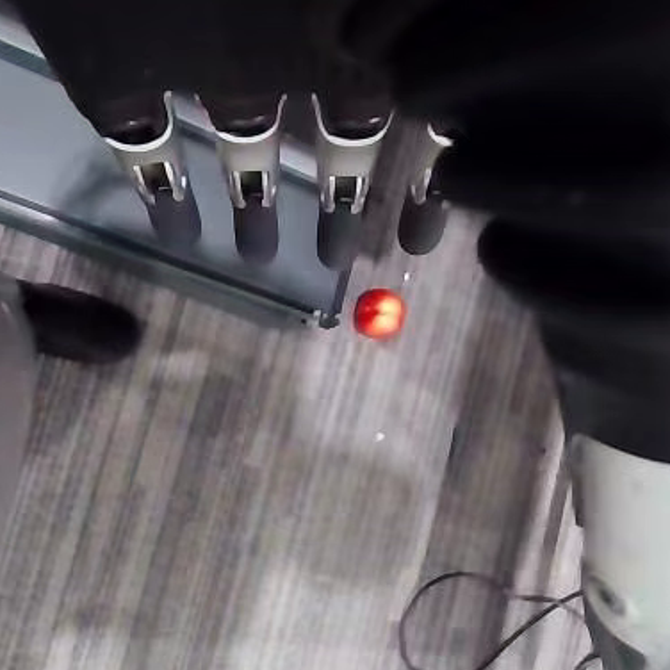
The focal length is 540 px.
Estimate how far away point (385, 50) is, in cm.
6.2
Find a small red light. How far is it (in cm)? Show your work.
Location: (378, 316)
Edge pixels: (355, 308), (404, 318)
Span in the image = √((404 − 355)² + (318 − 308)²) = 50 px
Actual span ≈ 5.9 cm
Depth = focal length × actual span ÷ span in the image = 540 × 5.9 ÷ 50 = 63.7 cm
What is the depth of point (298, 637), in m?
0.659
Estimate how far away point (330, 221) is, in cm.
15.8
